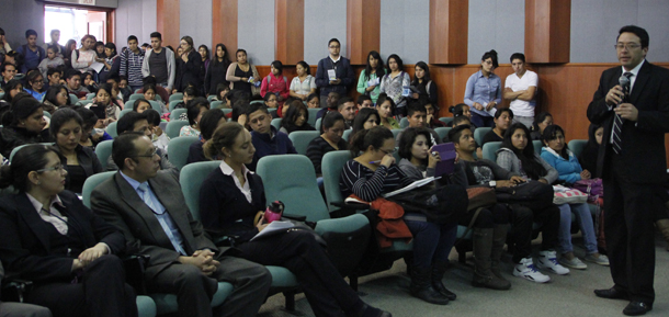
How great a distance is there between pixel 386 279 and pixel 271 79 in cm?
616

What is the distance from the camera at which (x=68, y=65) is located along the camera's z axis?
11.7m

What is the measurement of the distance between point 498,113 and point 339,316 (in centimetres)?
320

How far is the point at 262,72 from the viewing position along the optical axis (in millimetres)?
11190

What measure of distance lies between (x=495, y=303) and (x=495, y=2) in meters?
5.62

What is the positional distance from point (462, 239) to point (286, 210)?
1.18 meters

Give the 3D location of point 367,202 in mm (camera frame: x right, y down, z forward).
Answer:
(190, 250, 3536)

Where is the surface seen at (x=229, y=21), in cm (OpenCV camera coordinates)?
(-194, -254, 1155)

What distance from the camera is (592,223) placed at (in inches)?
177

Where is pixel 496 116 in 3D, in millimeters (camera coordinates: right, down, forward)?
(1428, -368, 5474)

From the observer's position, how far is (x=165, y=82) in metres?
10.5

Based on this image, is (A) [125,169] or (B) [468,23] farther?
(B) [468,23]

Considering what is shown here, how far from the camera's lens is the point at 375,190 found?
352cm

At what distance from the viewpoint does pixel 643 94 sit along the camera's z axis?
3.28m

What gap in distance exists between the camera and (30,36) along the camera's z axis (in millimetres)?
11355

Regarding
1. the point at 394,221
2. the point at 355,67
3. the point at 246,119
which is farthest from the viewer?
the point at 355,67

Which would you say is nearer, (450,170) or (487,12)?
(450,170)

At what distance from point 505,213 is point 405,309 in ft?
3.21

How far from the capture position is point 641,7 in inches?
273

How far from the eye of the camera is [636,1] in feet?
22.9

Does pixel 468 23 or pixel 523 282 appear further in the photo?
pixel 468 23

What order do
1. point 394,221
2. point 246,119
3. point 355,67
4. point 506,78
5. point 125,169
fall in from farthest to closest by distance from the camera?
1. point 355,67
2. point 506,78
3. point 246,119
4. point 394,221
5. point 125,169

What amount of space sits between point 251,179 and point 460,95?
5790mm
